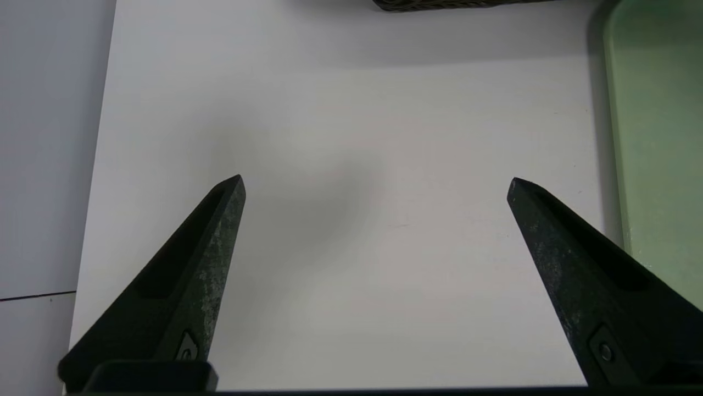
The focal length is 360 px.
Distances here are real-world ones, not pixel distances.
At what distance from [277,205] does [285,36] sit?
0.494ft

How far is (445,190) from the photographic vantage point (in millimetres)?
266

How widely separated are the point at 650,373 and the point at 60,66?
418 millimetres

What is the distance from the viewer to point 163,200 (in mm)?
303

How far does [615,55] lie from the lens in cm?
26.0

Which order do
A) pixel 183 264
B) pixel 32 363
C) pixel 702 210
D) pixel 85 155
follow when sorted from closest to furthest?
pixel 183 264 → pixel 702 210 → pixel 32 363 → pixel 85 155

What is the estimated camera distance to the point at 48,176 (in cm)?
29.7

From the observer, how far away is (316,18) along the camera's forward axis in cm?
30.9

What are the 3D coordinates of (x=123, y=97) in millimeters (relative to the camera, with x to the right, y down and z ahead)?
(-213, -96, 328)

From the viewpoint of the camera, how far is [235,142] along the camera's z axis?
0.988 ft

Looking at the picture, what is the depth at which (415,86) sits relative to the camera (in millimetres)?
284

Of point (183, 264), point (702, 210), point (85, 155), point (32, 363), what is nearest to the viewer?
point (183, 264)

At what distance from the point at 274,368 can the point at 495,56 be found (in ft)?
0.96

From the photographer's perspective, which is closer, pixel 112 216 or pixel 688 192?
pixel 688 192

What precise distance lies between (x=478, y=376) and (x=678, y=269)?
14.9 cm

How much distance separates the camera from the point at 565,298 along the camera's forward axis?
0.09 meters

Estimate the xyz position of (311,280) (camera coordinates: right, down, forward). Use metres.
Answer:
(-0.030, 0.061, 0.270)

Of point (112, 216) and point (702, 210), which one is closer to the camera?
point (702, 210)

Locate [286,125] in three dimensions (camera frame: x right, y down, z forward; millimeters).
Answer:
(-54, -62, 296)

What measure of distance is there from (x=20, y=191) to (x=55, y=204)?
30 millimetres

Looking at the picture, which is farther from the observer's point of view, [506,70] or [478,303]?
[506,70]

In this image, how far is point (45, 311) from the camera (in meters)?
0.29

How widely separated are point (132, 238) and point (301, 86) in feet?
0.64
